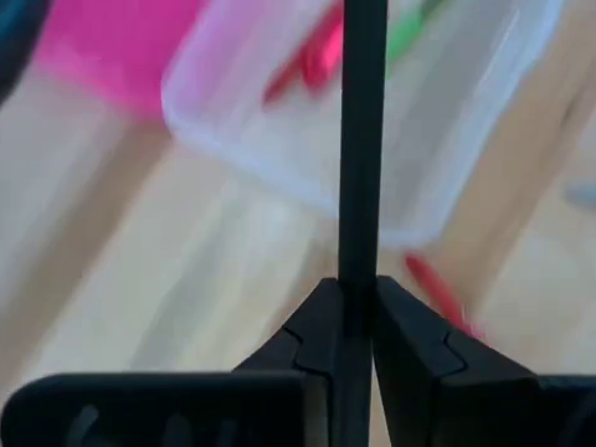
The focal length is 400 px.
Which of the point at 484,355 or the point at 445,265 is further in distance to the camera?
the point at 445,265

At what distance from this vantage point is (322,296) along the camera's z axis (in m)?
0.091

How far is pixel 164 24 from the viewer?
0.724 ft

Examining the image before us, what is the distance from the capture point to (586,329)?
6.97 inches

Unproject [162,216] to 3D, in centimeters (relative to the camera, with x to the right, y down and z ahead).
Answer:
(-7.0, -0.4, 21.4)

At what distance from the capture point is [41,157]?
0.747ft

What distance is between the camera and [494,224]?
0.617 feet

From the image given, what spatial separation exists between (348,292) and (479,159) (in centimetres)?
13.2

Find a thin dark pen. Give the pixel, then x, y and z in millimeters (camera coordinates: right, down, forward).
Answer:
(358, 149), at (14, -17, 93)

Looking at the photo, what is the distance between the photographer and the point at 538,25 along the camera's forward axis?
0.192m

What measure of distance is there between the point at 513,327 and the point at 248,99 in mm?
171

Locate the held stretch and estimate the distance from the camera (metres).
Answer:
[358, 267], 0.097 metres

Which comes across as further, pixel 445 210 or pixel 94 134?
pixel 94 134

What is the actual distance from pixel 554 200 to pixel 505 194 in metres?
0.023

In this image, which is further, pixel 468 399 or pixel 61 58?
pixel 61 58

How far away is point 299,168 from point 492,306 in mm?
114

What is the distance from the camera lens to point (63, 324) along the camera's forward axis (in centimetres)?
21.5

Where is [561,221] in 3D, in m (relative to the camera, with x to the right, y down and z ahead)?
(0.126, -0.001, 0.184)

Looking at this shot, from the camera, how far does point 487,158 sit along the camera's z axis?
0.630ft
